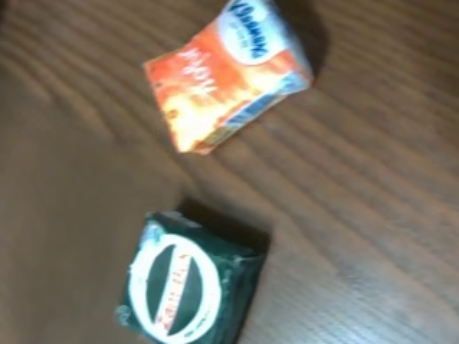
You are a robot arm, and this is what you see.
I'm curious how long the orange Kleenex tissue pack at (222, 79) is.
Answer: It's 7.3 centimeters long.
